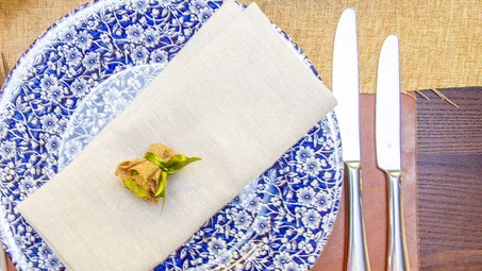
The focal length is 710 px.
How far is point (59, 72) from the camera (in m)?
0.560
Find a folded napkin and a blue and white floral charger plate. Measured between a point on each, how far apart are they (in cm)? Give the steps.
Folded napkin: at (193, 118), depth ≈ 52.2 cm
Blue and white floral charger plate: at (81, 111), depth ≈ 56.9 cm
Difference across the image ≈ 8.7 cm
Depth difference = 56.9 - 52.2 = 4.7 cm
Distance = √(difference across the image² + depth difference²) = √(8.7² + 4.7²) = 9.9 cm
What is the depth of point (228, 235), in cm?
56.3
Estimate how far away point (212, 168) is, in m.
0.521
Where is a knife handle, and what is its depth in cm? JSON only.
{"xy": [356, 247], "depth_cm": 59.0}
